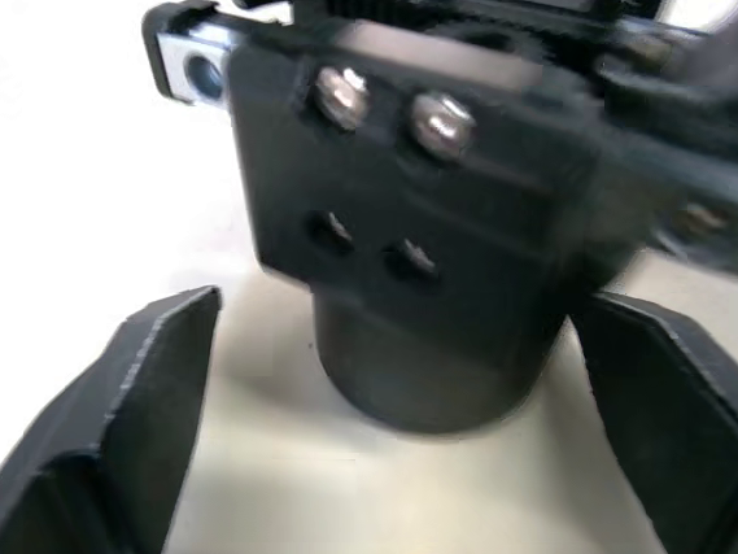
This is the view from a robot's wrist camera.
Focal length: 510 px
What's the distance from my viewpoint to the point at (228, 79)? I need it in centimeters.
6.4
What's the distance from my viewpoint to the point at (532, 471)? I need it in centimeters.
9.1
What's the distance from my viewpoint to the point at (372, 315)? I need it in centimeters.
7.7
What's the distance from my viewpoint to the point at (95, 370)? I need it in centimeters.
6.6
